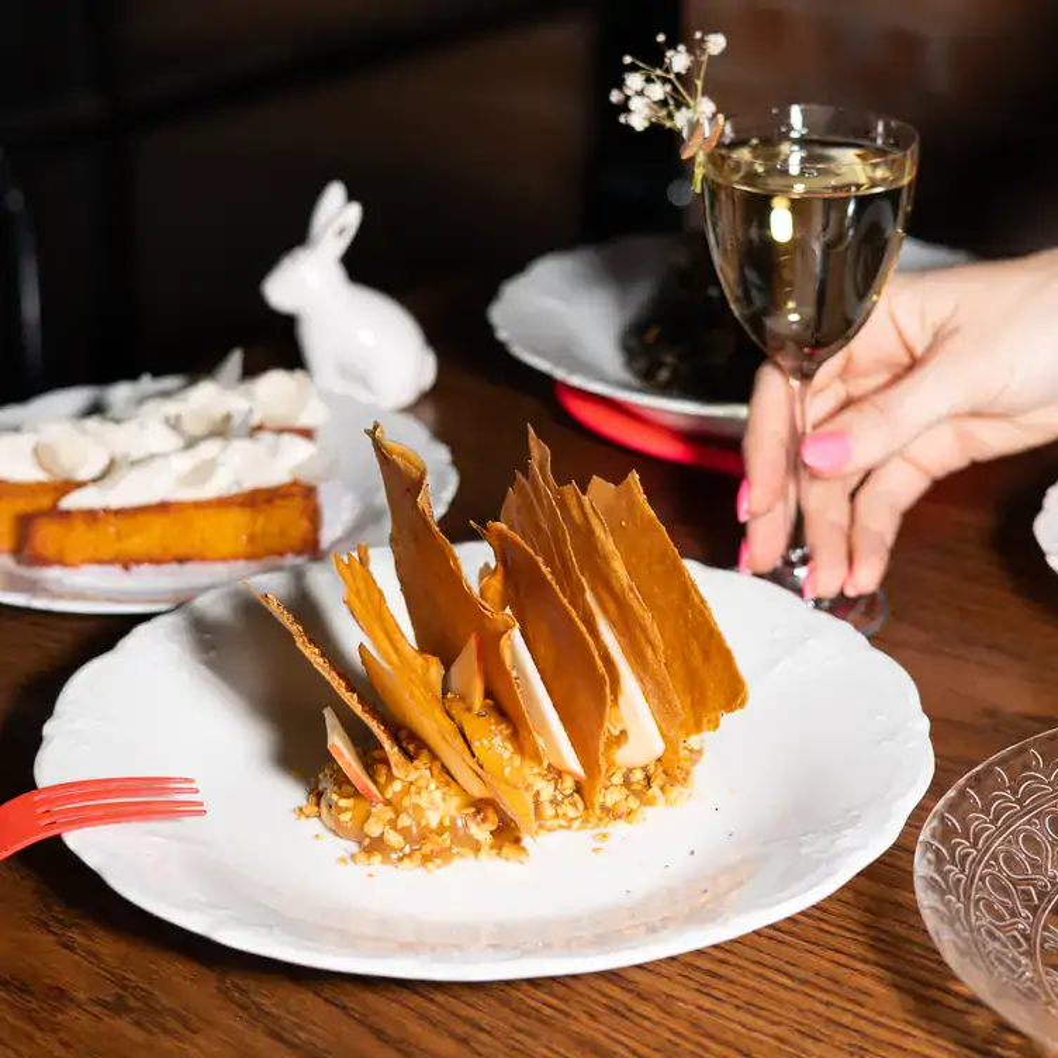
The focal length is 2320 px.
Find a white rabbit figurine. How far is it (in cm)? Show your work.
Pixel: (348, 315)
Opposite edges: (308, 225), (398, 408)
Size in pixels = √((398 − 308)² + (408 − 225)²) = 204 px
Actual size ≈ 9.1 cm
Depth = focal length × actual size ÷ size in pixels = 2320 × 9.1 ÷ 204 = 103.5 cm
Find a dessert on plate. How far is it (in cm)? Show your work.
Pixel: (517, 674)
Opposite edges: (301, 813), (681, 560)
Size in pixels = √((681 − 301)² + (813 − 560)²) = 457 px
Actual size ≈ 13.4 cm
Depth = focal length × actual size ÷ size in pixels = 2320 × 13.4 ÷ 457 = 68.0 cm
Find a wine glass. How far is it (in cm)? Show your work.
Pixel: (808, 255)
Opposite edges: (804, 103), (816, 605)
Size in pixels = √((816 − 804)² + (605 − 103)²) = 502 px
Actual size ≈ 17.3 cm
Depth = focal length × actual size ÷ size in pixels = 2320 × 17.3 ÷ 502 = 80.0 cm
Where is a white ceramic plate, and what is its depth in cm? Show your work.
Pixel: (486, 916)
Opposite edges: (35, 775), (915, 804)
Size in pixels = √((915 − 35)² + (804 − 775)²) = 880 px
Actual size ≈ 25.8 cm
Depth = focal length × actual size ÷ size in pixels = 2320 × 25.8 ÷ 880 = 68.0 cm
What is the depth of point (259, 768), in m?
0.715
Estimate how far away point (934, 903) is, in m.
0.611
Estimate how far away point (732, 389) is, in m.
0.975
